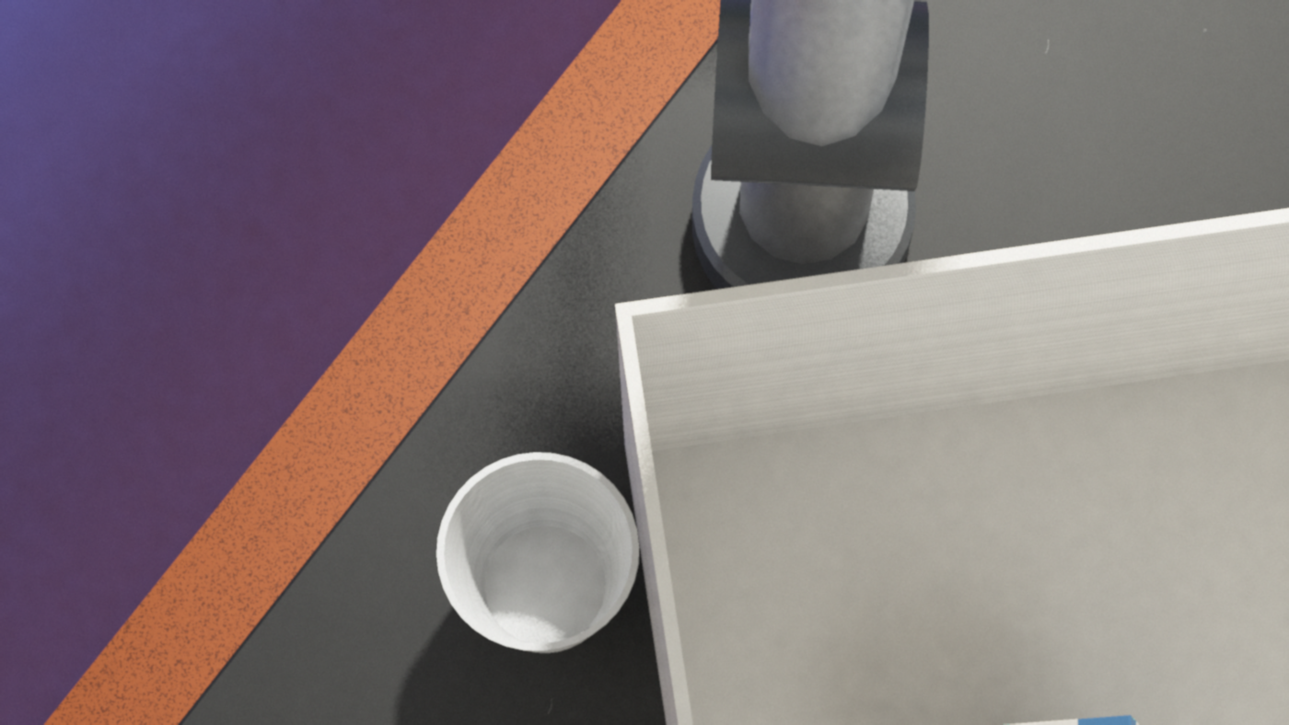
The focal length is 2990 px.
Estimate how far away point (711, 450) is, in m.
1.361
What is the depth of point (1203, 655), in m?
1.333
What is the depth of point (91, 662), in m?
2.025
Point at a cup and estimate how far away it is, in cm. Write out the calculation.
Pixel: (538, 552)
Endpoints: (467, 622), (609, 480)
Apparent size = √((609 − 467)² + (622 − 480)²) = 201 px
Real size ≈ 8.6 cm
Distance from the camera = focal length × real size ÷ apparent size = 2990 × 8.6 ÷ 201 = 127.9 cm
